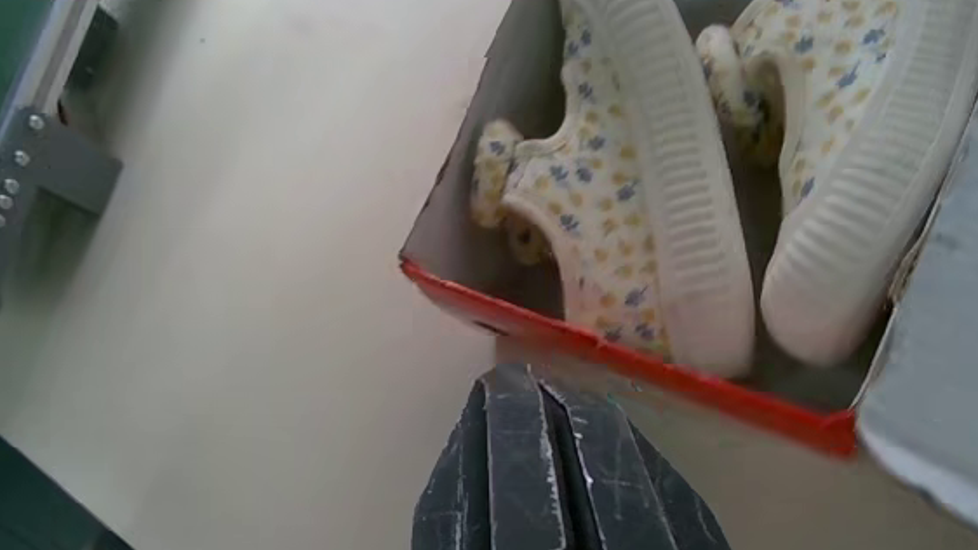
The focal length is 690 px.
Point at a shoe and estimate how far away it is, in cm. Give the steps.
Pixel: (629, 199)
Endpoints: (473, 194), (721, 146)
Span in the image = √((721 − 473)² + (194 − 146)²) = 253 px
Physical span ≈ 8.4 cm
Distance = focal length × physical span ÷ span in the image = 690 × 8.4 ÷ 253 = 22.9 cm
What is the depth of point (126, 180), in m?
0.395
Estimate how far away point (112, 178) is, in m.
0.401
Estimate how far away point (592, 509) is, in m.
0.067
